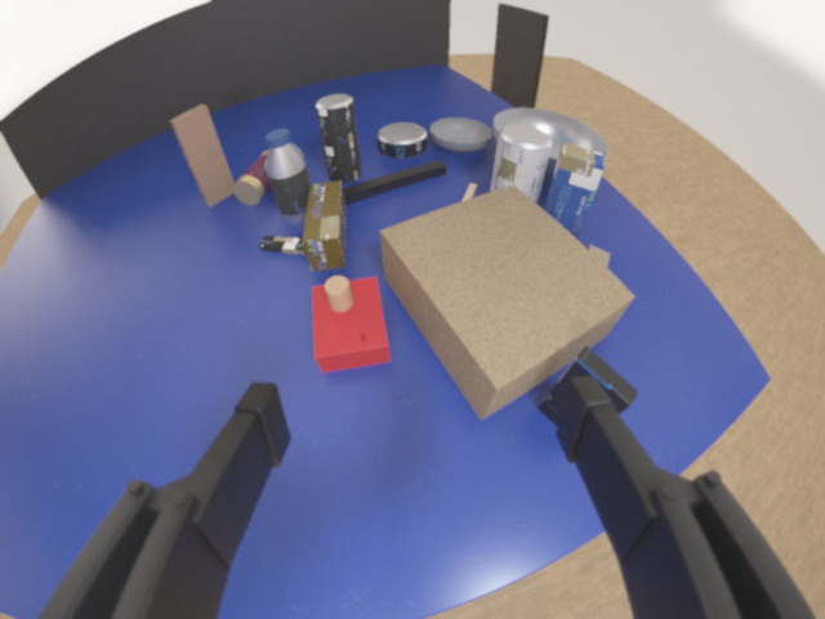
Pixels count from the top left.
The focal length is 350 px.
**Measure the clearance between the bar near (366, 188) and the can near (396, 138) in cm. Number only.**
4.9

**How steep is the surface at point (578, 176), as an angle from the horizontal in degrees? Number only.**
90

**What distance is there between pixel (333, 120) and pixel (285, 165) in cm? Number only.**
9.7

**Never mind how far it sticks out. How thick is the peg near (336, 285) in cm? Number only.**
2.3

